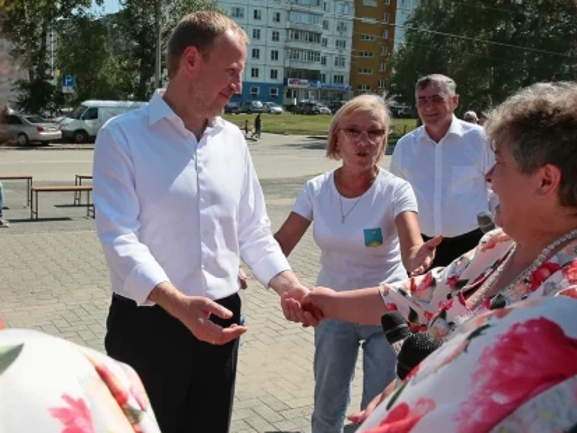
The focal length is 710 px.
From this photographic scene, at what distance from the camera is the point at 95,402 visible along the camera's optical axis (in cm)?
90

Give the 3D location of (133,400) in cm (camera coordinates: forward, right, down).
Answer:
(98, -22, 25)

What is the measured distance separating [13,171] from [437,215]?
1557 cm

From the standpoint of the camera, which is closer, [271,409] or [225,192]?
[225,192]

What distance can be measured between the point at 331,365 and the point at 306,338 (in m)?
2.64

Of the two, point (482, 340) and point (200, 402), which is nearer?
point (482, 340)

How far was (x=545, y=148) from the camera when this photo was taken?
6.63 feet

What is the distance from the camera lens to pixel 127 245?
9.18 ft

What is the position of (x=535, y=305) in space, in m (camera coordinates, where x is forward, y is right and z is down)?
(0.97, 0.34, 0.12)

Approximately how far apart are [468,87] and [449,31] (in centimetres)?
347

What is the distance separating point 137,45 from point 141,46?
0.37m

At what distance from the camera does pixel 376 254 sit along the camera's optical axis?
3869mm

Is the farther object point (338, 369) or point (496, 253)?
point (338, 369)

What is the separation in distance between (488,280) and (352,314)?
0.63 m

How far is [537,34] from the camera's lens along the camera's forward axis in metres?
35.9

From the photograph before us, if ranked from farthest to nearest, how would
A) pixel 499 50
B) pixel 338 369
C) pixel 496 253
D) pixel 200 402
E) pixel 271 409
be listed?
pixel 499 50
pixel 271 409
pixel 338 369
pixel 200 402
pixel 496 253

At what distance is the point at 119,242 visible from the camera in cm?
280

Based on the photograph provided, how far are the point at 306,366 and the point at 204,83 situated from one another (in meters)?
3.23

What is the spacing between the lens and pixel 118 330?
2995 mm

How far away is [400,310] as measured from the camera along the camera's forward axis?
242 centimetres

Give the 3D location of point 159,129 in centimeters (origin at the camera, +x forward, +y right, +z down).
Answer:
(302, -55, -37)

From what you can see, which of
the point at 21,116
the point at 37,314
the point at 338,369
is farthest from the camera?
the point at 21,116

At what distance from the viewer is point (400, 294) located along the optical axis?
2.43m
